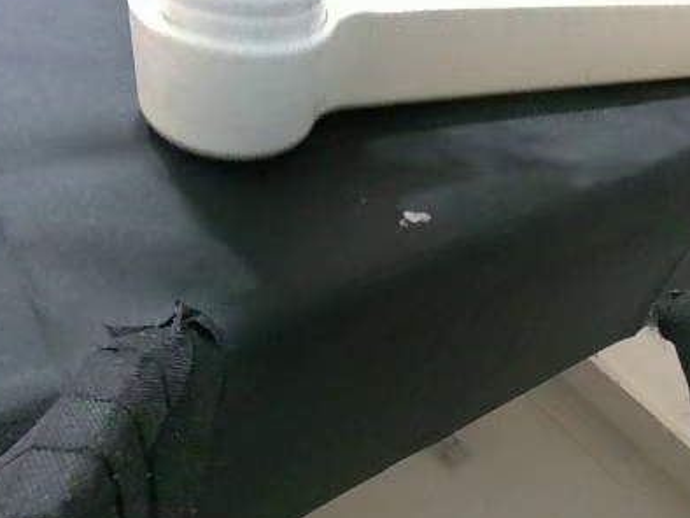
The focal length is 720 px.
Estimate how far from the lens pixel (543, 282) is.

8.6in

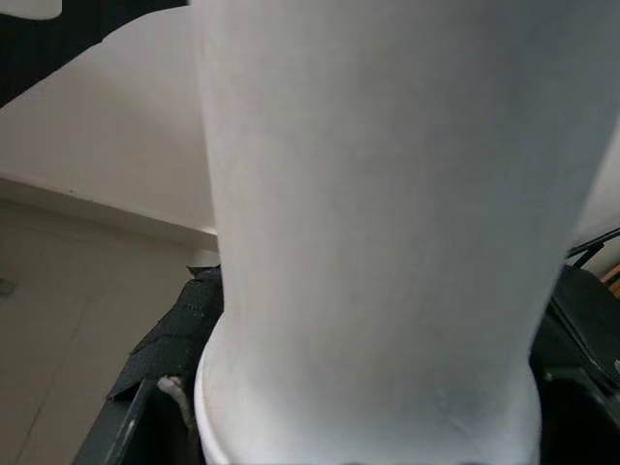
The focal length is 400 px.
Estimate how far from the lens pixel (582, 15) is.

1.7in

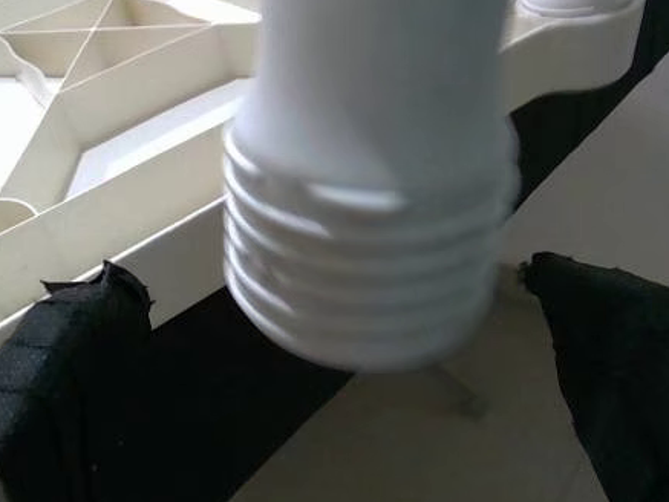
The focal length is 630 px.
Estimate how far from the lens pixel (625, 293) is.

3.4in

